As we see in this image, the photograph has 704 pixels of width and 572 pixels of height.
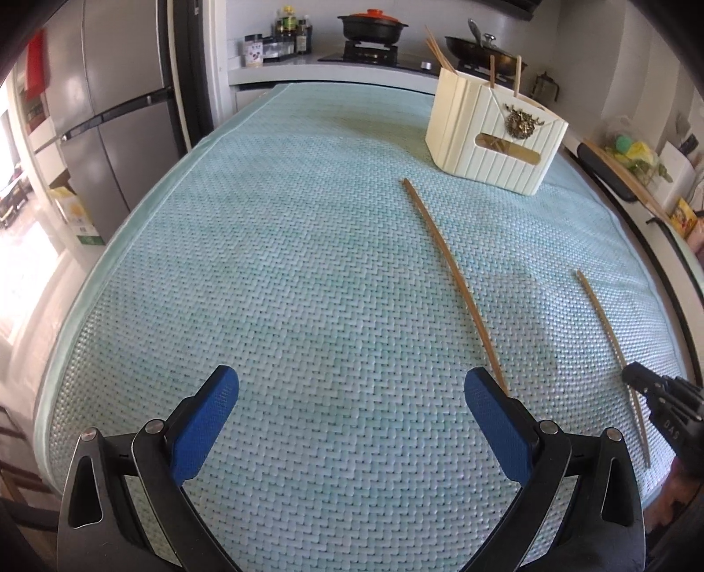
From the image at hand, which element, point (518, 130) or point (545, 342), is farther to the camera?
point (518, 130)

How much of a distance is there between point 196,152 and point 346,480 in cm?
40.8

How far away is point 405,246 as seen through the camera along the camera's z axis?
0.212 metres

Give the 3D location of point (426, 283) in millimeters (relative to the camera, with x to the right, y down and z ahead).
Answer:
(55, -6, 191)

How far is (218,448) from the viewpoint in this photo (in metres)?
0.113

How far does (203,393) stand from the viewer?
8.2 cm

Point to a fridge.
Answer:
(110, 110)

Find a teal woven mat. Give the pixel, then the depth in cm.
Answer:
[285,263], 19.3 cm

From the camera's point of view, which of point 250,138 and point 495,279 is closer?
point 495,279

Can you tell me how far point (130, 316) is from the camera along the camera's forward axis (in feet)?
0.499

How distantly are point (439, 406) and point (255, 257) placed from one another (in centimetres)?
16.0

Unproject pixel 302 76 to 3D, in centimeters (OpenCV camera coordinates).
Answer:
(-12.6, -57.8, 55.6)

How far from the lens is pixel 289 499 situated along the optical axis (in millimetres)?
102

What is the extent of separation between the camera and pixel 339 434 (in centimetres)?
12.7

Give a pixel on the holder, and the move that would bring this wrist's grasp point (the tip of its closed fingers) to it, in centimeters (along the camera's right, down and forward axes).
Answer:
(495, 135), offset (16.6, -21.3, 11.0)

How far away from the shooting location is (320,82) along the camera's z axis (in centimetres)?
57.0

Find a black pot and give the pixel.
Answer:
(374, 26)

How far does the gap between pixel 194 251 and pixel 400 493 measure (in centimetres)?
22.1

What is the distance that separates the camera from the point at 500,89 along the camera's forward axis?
0.272 meters

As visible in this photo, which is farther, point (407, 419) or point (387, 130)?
point (387, 130)

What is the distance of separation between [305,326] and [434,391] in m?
0.086
